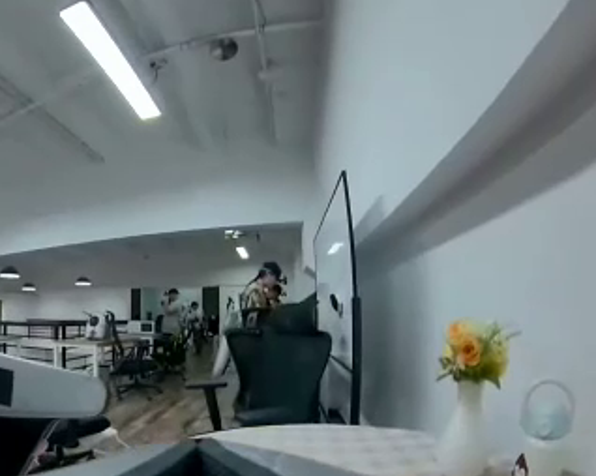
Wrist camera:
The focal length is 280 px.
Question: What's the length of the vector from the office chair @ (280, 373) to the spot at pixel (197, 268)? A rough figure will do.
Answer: 3.0 m

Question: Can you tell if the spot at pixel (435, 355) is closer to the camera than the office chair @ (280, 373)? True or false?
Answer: true

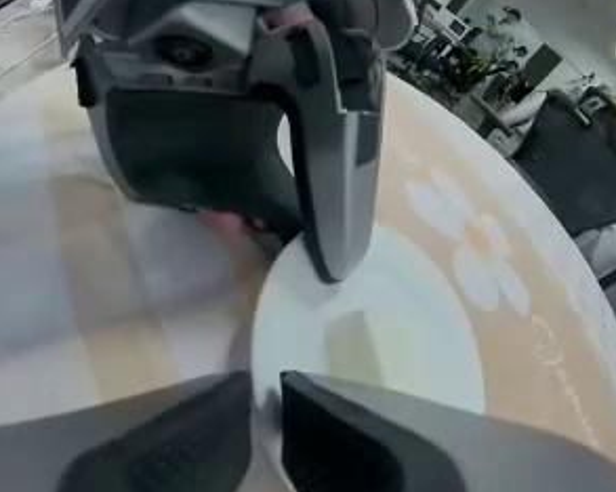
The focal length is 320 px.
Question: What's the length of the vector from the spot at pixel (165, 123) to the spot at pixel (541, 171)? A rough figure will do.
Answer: 1.6 m

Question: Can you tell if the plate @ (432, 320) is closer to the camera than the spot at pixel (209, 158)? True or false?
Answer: false

